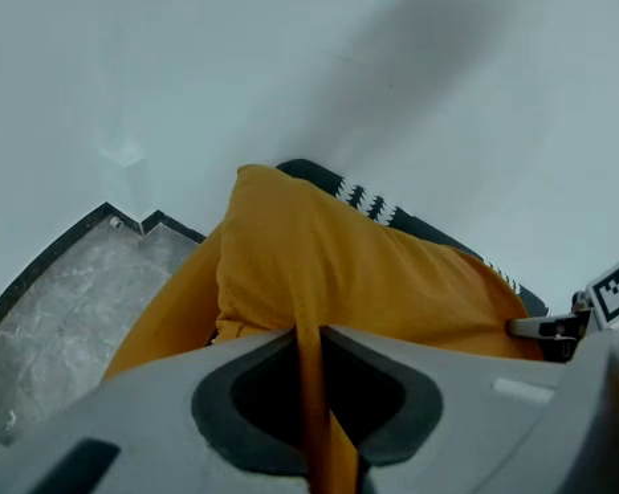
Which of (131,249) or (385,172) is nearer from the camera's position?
(385,172)

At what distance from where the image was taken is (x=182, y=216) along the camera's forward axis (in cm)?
83.0

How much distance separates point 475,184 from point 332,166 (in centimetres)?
42.2

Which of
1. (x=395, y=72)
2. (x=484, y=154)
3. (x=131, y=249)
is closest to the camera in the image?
(x=395, y=72)

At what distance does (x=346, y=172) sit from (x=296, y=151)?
0.511 ft

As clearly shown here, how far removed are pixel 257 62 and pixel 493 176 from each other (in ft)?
2.332

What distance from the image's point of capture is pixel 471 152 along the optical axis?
40.8 centimetres

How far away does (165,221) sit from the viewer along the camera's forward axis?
920 millimetres

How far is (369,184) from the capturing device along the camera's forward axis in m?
0.545

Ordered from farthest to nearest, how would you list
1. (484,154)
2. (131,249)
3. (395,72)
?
1. (131,249)
2. (484,154)
3. (395,72)

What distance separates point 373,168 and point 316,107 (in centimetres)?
22.3

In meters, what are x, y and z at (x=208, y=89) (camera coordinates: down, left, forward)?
(-0.448, 0.292, 0.438)

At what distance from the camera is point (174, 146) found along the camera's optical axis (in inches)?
23.17

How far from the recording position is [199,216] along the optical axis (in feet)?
2.628

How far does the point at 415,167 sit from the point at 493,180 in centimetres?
24.7

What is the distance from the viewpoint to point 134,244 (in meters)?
0.816

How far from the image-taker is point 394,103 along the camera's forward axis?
38.8 cm

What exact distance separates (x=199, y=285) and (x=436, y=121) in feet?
2.058

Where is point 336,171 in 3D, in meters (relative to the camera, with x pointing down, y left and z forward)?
(-0.215, -0.076, 0.541)

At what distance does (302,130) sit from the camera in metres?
0.481

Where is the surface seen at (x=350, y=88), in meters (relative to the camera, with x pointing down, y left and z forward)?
(-0.376, -0.098, 0.386)

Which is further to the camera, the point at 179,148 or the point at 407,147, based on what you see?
the point at 179,148

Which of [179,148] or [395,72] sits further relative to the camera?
[179,148]
